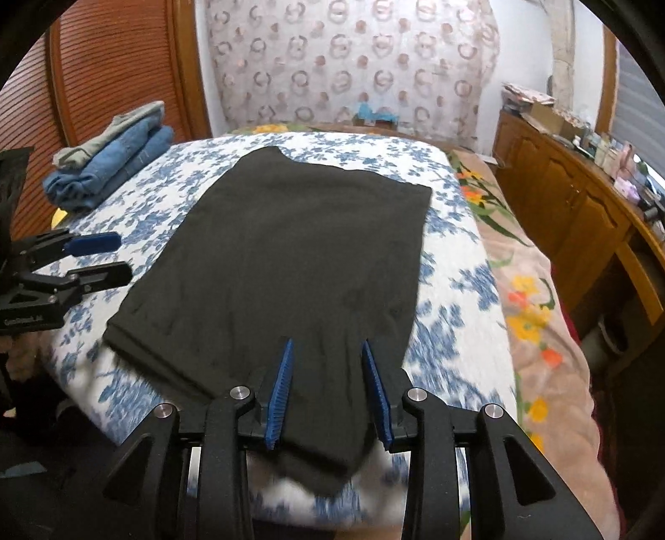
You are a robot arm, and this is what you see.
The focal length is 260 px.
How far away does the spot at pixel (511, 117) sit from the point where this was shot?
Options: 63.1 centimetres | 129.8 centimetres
129.8 centimetres

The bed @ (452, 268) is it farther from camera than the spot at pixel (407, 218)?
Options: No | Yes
No

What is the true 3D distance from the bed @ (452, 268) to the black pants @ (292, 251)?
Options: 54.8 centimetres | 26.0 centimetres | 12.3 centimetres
12.3 centimetres

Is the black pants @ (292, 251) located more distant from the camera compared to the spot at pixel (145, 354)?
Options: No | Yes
Yes

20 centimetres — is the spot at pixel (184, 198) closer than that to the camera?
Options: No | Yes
No

